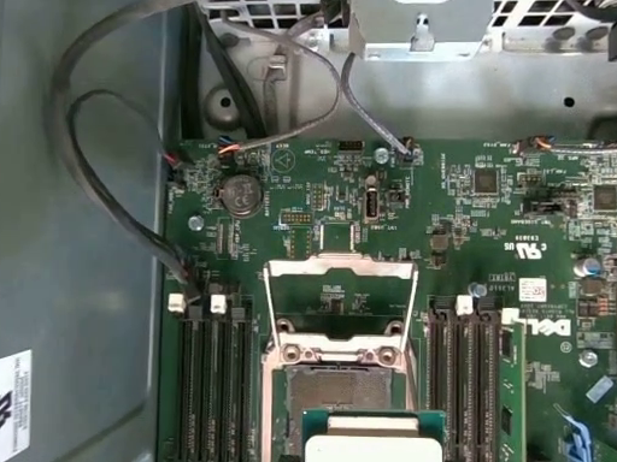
Tell me the distance between the camera and the white label located at x=17, y=407. about 138 mm
Please compute the straight-line distance between the computer case located at x=45, y=193 and the white label located at x=17, y=407. about 65 mm
The cpu cover located at x=340, y=301 vs point x=125, y=12: how much deeper into the scene is the first? about 77 mm
Depth comparison between point x=615, y=412 and the computer case located at x=45, y=193: which is farther? point x=615, y=412
